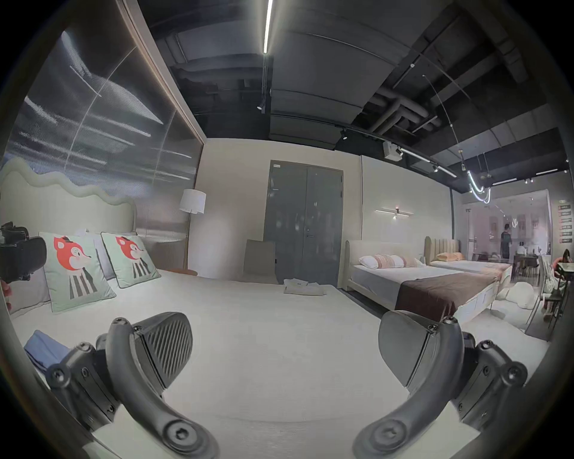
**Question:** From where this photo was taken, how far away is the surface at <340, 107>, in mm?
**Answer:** 1940 millimeters

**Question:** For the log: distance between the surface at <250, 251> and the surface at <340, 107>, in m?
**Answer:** 2.351 meters

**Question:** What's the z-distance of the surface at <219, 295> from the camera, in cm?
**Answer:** 95.8 centimeters

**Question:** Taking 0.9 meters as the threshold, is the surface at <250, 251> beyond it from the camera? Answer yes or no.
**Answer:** Yes

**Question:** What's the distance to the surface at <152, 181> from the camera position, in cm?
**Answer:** 157.6 centimeters

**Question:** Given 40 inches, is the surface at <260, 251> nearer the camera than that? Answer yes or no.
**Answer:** No

